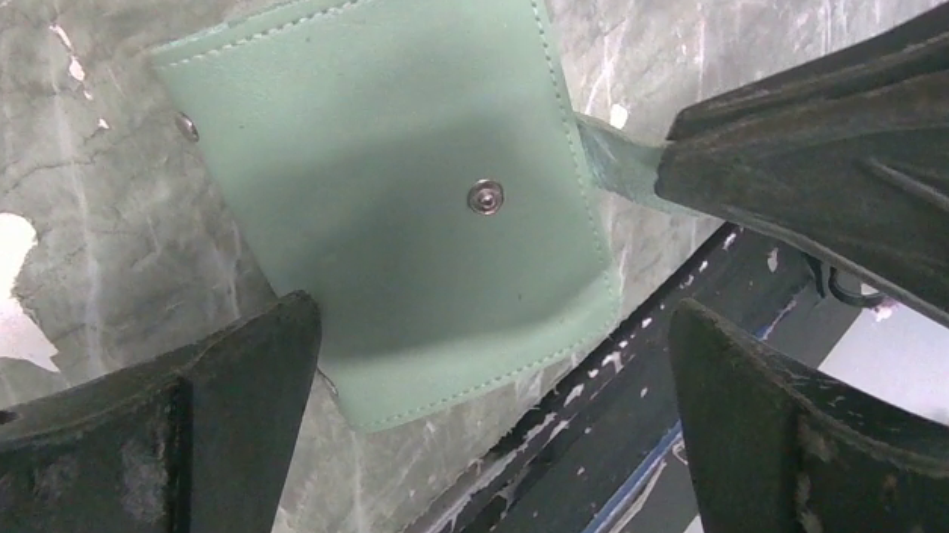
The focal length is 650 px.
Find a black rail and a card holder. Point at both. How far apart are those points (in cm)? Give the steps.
Black rail: pixel (665, 438), depth ≈ 27.8 cm
Card holder: pixel (393, 166), depth ≈ 14.1 cm
Offset across the image ≈ 13.7 cm
Depth offset = 27.8 − 14.1 = 13.7 cm
Straight-line distance = √(offset across the image² + depth offset²) = √(13.7² + 13.7²) = 19.4 cm
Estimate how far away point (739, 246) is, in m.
0.292
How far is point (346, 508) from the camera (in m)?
0.184
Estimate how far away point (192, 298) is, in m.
0.147
